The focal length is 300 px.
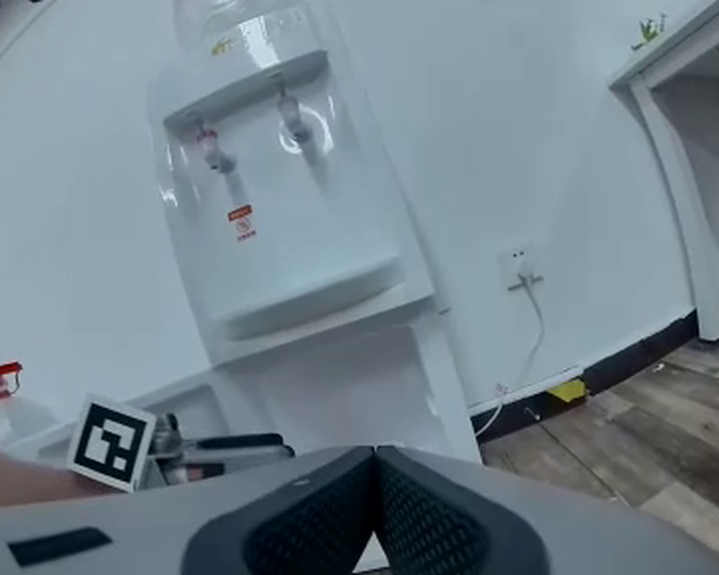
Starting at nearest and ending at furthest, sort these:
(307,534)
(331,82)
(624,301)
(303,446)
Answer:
(307,534)
(331,82)
(303,446)
(624,301)

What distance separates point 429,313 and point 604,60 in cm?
91.9

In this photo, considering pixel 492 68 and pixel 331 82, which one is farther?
pixel 492 68

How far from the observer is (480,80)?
1.960 ft

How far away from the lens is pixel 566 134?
0.588 meters

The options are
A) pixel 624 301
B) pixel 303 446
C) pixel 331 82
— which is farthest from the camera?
pixel 624 301

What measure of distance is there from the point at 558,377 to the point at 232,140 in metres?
0.788

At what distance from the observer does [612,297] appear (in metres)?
0.589

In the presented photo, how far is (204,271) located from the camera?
37.1 centimetres

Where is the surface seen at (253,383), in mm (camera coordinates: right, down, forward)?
(-146, 130, 392)

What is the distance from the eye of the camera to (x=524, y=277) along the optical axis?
1.968ft

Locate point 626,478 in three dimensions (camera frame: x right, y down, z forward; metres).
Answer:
(0.439, 0.317, 0.335)

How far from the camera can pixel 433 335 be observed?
38.0cm

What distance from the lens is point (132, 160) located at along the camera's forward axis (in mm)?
659

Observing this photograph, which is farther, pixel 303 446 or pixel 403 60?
pixel 403 60

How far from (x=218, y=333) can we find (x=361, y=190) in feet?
0.831

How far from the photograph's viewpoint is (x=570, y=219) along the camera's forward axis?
59.2cm

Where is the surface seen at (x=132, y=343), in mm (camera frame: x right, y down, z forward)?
(-576, 135, 662)

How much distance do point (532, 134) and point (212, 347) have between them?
76.5 centimetres

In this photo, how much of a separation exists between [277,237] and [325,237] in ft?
0.207

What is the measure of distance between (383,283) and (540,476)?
0.479 meters

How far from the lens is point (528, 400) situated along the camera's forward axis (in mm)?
594

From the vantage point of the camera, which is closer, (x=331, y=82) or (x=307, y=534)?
(x=307, y=534)
